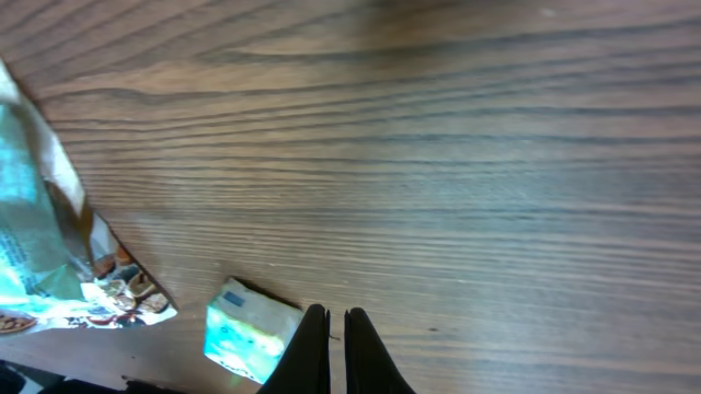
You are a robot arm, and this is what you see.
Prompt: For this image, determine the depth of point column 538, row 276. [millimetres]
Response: approximately 150 mm

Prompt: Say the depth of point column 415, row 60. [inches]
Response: approximately 4.3 in

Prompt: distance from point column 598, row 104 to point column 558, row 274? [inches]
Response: approximately 2.9 in

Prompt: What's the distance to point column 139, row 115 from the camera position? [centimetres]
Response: approximately 15.6 cm

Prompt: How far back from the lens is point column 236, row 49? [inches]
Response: approximately 4.8 in

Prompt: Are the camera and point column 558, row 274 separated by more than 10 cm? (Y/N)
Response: Y

